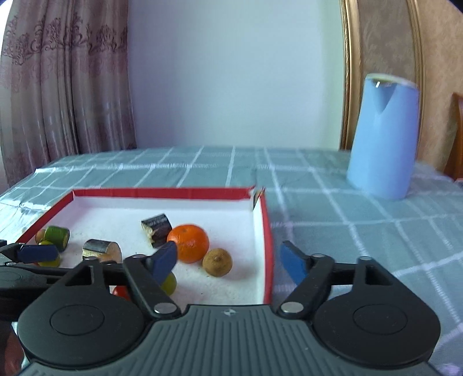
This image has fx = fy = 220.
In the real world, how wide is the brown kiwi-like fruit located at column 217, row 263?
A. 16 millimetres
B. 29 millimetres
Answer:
B
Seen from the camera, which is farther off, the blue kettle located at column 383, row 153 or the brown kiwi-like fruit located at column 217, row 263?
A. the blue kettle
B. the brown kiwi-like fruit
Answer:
A
